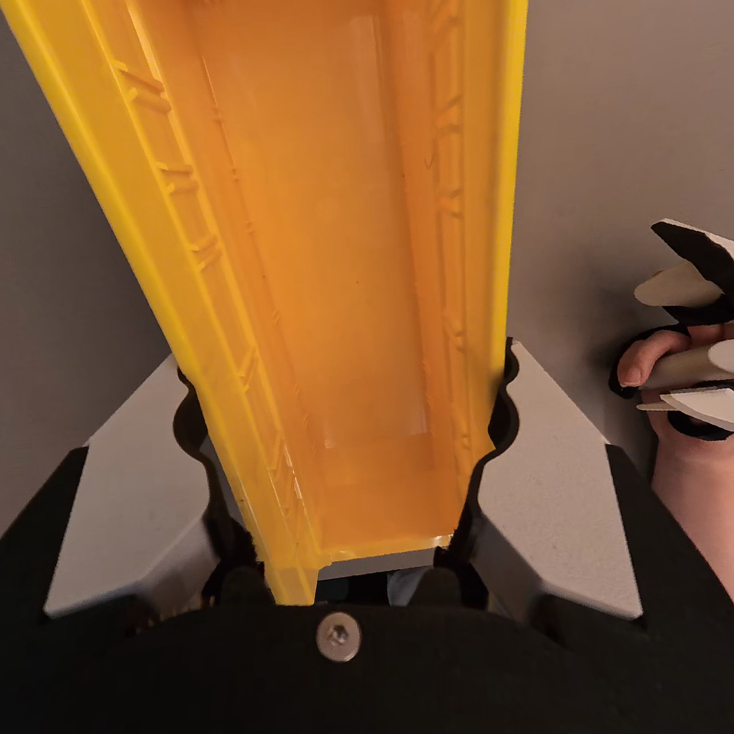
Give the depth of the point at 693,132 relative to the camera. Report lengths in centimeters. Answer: ~26.0 centimetres
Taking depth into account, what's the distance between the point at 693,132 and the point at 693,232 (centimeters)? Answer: ~9.9 centimetres
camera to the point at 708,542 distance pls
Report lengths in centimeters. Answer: ~37.6 centimetres
